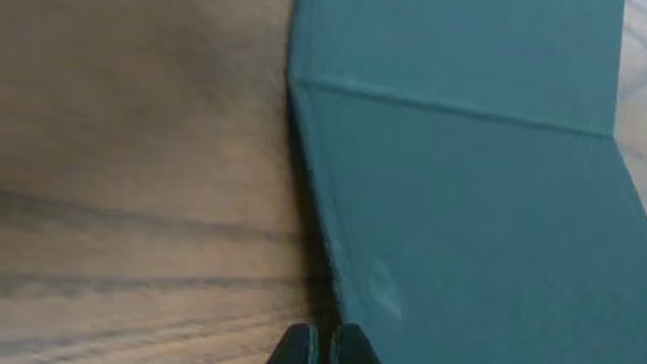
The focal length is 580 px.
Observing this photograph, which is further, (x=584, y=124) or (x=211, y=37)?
(x=584, y=124)

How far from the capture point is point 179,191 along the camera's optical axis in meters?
0.132

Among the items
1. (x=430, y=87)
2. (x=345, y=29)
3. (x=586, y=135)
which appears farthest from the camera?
(x=586, y=135)

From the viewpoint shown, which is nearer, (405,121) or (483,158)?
(405,121)

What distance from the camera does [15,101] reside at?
10.7 centimetres

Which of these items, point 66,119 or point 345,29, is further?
point 345,29

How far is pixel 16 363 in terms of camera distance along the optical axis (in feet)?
0.371

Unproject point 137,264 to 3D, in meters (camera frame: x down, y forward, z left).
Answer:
(0.018, 0.127, 0.041)

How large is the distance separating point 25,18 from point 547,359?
16.4cm

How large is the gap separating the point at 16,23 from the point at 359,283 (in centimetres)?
9.2

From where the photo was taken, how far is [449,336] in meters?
0.151

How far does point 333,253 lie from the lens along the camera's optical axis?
0.452ft

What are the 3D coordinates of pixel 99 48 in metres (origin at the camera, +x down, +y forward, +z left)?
(-0.028, 0.116, 0.046)

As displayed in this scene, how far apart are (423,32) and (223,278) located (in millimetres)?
98

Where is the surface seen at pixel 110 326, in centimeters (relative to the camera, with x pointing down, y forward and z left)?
(3.1, 12.5, 4.6)

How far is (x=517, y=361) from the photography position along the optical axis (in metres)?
0.165

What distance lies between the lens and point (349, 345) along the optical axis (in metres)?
0.084

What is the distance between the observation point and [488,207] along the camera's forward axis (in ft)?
0.607

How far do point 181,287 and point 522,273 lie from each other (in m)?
0.108

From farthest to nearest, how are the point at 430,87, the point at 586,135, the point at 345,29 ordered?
the point at 586,135 > the point at 430,87 > the point at 345,29

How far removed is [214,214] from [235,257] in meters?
0.013

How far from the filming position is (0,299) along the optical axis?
110 millimetres
